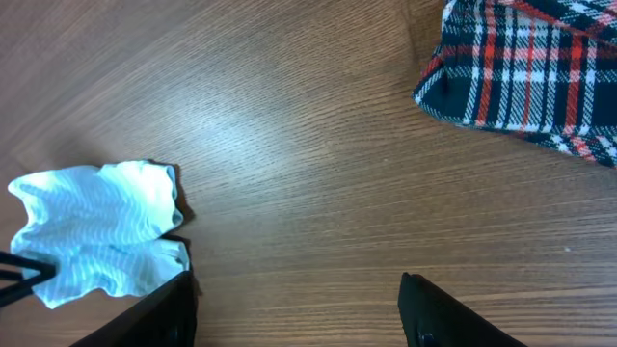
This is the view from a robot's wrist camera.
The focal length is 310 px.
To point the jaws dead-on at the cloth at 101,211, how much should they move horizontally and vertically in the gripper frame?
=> The sideways and vertical offset from the gripper's axis to the cloth at 101,211 is 8.8 in left and 4.3 in down.
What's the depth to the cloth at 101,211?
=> The camera is 13.4 in from the cloth at 101,211.
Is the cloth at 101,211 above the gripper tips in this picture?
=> Yes.
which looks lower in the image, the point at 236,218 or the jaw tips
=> In the image, the jaw tips appear lower than the point at 236,218.
